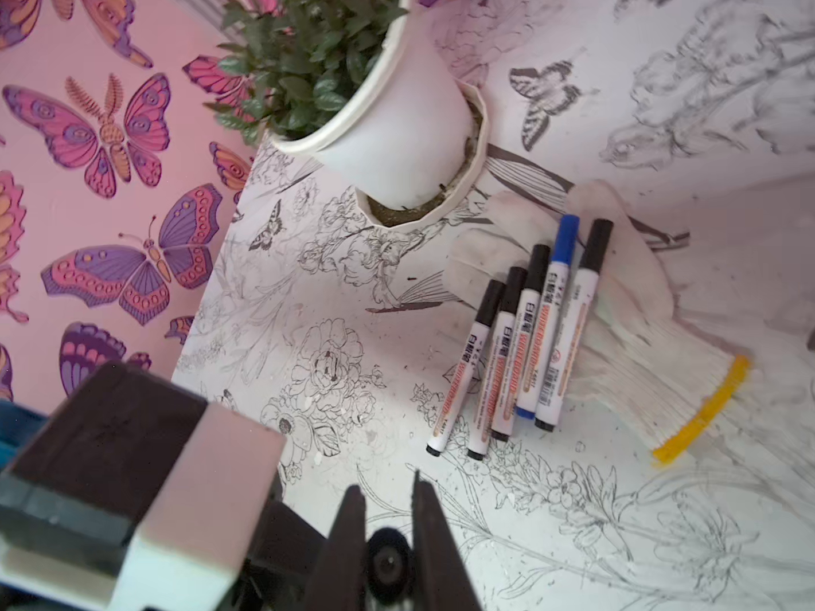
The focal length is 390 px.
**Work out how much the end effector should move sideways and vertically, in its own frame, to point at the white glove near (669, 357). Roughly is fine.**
Right: 17 cm and down: 5 cm

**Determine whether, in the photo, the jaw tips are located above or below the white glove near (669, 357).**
Below

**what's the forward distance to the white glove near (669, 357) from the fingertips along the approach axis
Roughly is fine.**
Approx. 13 cm

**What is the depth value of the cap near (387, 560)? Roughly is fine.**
Approx. 8 cm

